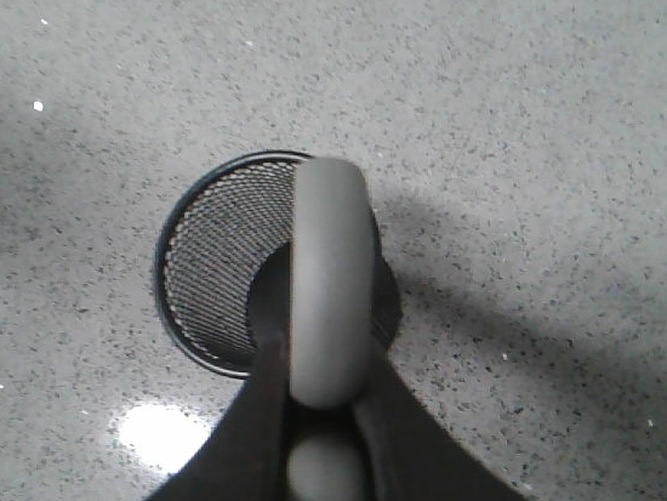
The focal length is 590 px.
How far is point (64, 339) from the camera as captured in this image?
1.108 feet

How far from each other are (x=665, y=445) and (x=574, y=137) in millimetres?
151

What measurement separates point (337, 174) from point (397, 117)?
25.7 centimetres

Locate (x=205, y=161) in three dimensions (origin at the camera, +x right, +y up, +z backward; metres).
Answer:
(-0.077, 0.053, -0.353)

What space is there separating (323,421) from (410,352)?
207mm

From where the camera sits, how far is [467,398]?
11.21 inches

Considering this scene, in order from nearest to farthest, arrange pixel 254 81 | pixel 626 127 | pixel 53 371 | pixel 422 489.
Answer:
pixel 422 489, pixel 626 127, pixel 53 371, pixel 254 81

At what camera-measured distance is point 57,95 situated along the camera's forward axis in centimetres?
39.3

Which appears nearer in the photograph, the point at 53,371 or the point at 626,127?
the point at 626,127

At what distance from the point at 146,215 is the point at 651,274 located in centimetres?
27.1

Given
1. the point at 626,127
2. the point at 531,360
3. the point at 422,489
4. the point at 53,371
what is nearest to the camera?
the point at 422,489

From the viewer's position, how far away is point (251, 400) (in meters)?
0.090

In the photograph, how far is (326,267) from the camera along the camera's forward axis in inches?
3.31

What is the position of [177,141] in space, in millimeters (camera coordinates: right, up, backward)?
(-96, 67, -362)

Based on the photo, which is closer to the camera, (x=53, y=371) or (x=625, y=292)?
(x=625, y=292)

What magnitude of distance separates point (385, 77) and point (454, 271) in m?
0.124

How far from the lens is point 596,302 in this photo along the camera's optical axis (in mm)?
286

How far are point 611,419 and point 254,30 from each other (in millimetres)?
295

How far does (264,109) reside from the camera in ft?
1.165

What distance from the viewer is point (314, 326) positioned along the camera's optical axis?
85mm

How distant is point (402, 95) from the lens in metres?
0.340

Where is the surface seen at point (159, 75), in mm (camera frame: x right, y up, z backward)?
(-113, 113, -380)

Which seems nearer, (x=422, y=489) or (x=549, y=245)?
(x=422, y=489)
